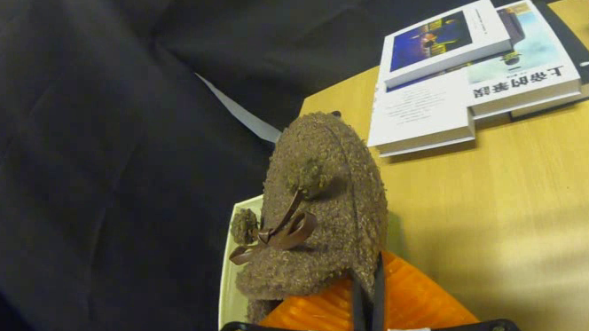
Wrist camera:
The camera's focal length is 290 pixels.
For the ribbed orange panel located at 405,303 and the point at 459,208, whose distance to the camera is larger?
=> The point at 459,208.
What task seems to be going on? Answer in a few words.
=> Moving a fuzzy brown slipper
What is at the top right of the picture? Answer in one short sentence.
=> It is a stack of books.
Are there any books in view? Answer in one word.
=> Yes
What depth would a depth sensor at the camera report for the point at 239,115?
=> 111.3 cm.
